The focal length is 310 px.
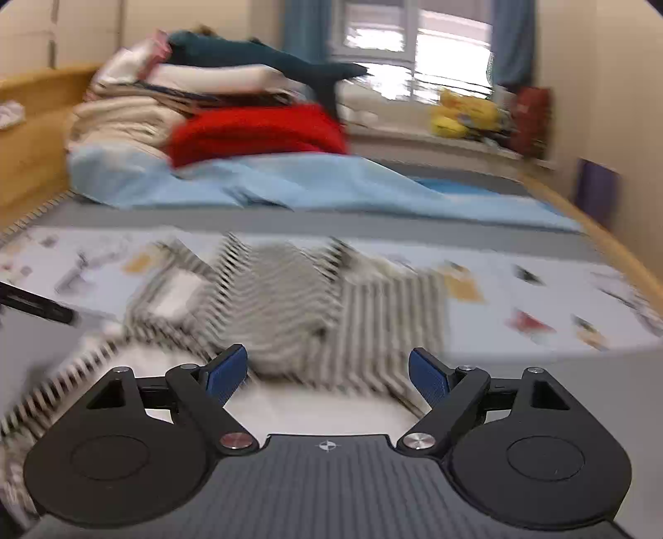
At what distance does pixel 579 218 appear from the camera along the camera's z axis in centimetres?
78.1

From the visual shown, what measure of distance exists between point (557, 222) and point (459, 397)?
3.317 ft

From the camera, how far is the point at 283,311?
413mm

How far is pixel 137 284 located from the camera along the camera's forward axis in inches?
20.40

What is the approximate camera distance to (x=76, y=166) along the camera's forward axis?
2.721 ft

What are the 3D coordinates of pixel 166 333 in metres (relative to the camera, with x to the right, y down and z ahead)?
(-0.203, 0.072, 0.366)

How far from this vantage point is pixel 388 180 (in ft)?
2.802

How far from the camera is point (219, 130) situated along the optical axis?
0.841 metres

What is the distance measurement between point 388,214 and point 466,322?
1.443ft

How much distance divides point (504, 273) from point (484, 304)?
0.134 metres

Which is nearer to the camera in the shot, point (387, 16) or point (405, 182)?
point (405, 182)

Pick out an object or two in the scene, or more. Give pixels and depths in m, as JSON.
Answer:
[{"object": "garment", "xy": [298, 299], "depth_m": 0.439}]

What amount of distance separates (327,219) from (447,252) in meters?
0.310

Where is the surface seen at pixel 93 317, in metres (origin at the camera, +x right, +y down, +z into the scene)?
(-0.398, 0.068, 0.429)

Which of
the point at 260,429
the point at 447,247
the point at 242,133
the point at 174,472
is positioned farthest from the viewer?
the point at 242,133

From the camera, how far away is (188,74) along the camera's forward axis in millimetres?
898

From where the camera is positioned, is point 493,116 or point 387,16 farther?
point 387,16

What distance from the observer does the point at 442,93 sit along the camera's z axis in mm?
1352
